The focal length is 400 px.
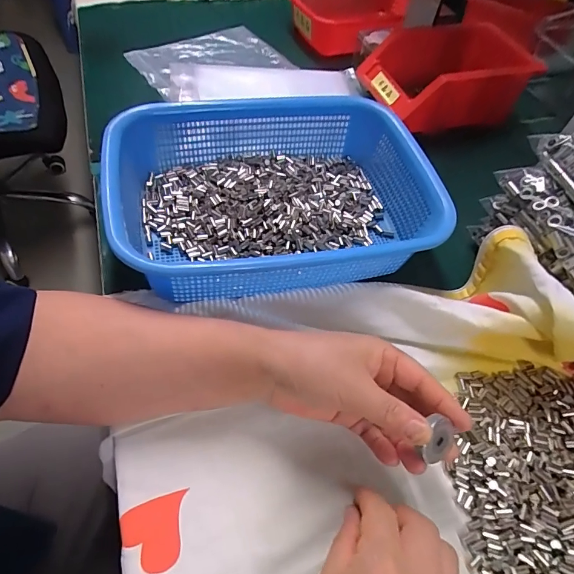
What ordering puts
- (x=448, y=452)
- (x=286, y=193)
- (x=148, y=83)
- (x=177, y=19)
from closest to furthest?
1. (x=448, y=452)
2. (x=286, y=193)
3. (x=148, y=83)
4. (x=177, y=19)

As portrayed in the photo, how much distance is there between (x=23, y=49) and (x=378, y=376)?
1.31 m

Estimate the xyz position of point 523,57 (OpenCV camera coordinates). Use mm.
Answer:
(317, -308, 550)

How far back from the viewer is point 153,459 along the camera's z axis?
10.72 inches

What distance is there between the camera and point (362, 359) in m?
0.26

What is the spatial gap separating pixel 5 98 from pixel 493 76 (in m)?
1.09

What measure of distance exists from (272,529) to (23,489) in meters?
0.27

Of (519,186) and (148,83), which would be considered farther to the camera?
(148,83)

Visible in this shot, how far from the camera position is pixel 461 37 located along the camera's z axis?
1.660ft

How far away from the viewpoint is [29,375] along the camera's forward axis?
0.781 ft

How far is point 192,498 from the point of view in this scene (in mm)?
263

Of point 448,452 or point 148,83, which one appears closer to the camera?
point 448,452

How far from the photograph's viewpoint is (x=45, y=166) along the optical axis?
4.710 ft

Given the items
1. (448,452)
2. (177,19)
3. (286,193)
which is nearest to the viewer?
(448,452)

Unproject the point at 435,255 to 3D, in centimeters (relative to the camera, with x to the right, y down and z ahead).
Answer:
(22.9, -4.8, 62.1)

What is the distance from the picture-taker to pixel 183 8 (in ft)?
2.33

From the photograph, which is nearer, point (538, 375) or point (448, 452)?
point (448, 452)

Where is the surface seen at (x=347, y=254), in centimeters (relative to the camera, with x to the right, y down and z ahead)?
(4.5, -2.5, 30.2)

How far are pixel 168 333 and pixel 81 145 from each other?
4.493 feet

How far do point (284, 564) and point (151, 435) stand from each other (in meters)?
0.12

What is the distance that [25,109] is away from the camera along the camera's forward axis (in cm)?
92.8

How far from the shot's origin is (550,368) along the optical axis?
0.35 meters

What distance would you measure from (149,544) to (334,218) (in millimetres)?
314
